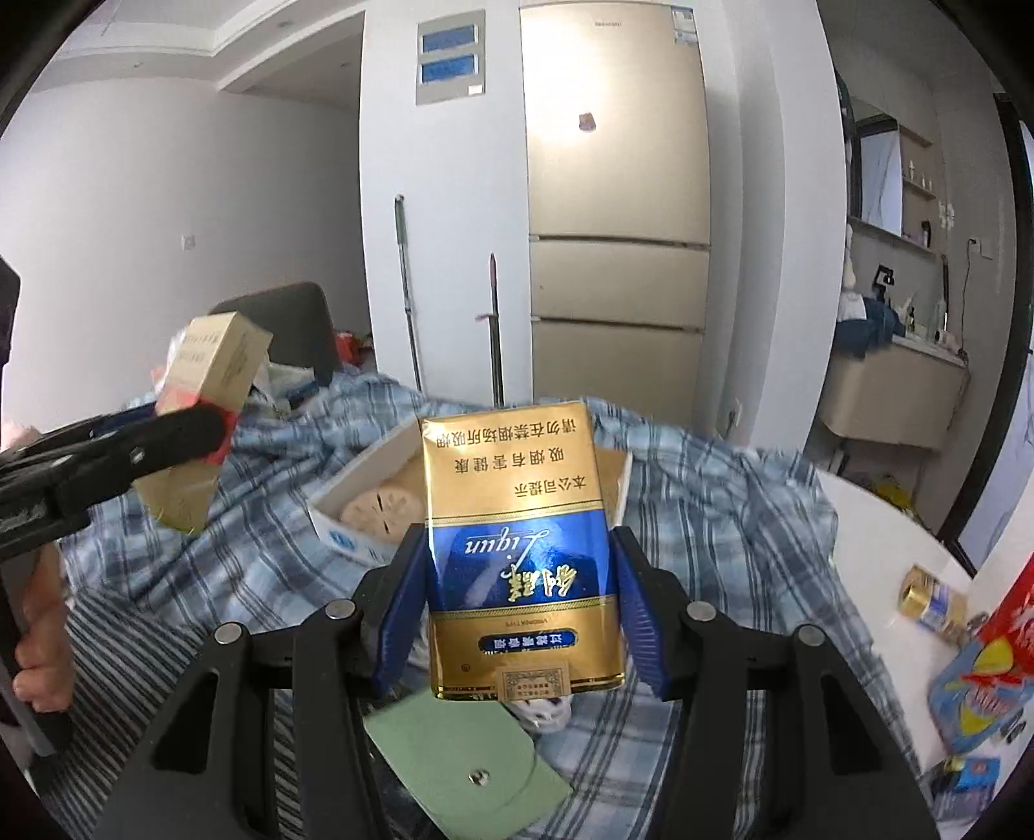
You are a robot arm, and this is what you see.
From where this photo was taken, how far away is the blue-and-gold pack? Reply in plain English.

From the lens, the blue-and-gold pack is about 10.1 cm away.

Distance, the green pouch at (468, 762) to the blue-and-gold pack at (522, 587)? Reply in plain English.

The estimated distance from the blue-and-gold pack at (522, 587) to the green pouch at (468, 762) is 13.9 cm.

Would a 3 cm slot accommodate the blue-and-gold pack widthwise?

nope

What's the z-distance of the box at (220, 354) from the camera? Reply in plain English.

From the lens, the box at (220, 354) is about 12.0 cm away.

